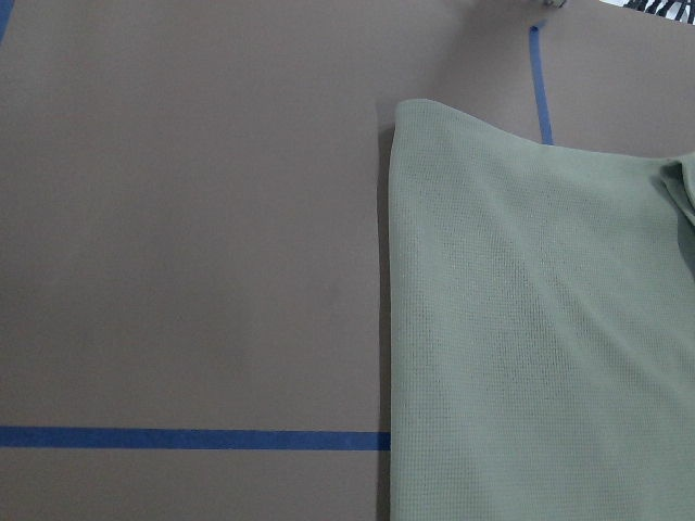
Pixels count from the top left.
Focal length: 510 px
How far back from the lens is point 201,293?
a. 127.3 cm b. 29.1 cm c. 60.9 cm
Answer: b.
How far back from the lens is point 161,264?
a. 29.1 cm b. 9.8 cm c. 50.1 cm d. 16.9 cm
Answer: a.
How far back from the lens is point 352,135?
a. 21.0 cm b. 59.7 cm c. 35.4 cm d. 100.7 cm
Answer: c.
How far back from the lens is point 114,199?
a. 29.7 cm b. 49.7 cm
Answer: a.
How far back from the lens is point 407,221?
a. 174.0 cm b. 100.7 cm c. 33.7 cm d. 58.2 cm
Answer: c.
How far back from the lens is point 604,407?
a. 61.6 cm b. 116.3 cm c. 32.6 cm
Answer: c.
